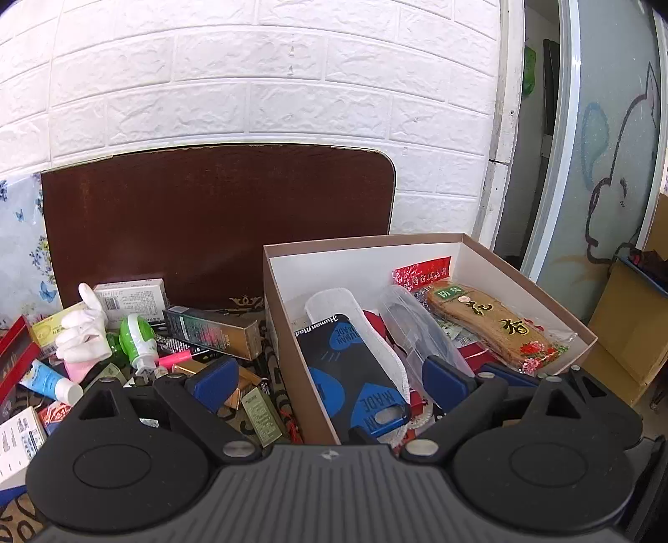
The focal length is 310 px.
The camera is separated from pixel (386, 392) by 223 mm.
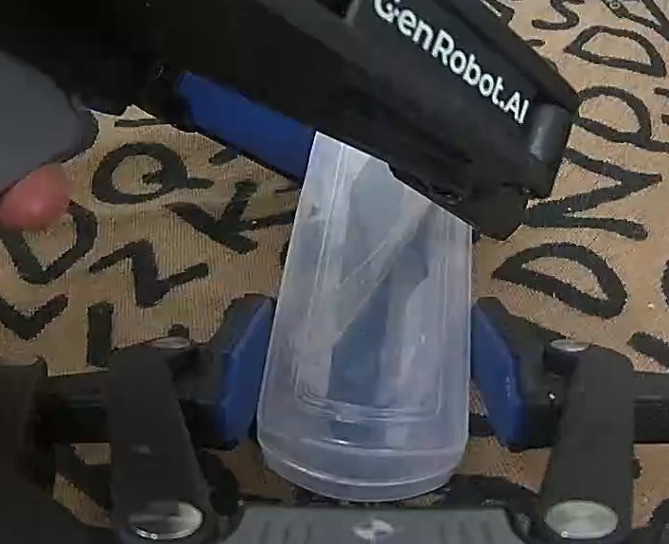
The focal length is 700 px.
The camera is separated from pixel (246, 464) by 152 mm.
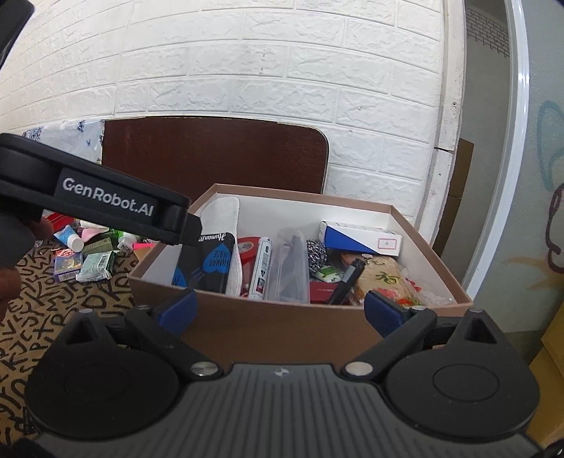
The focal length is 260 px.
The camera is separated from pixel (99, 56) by 413 mm.
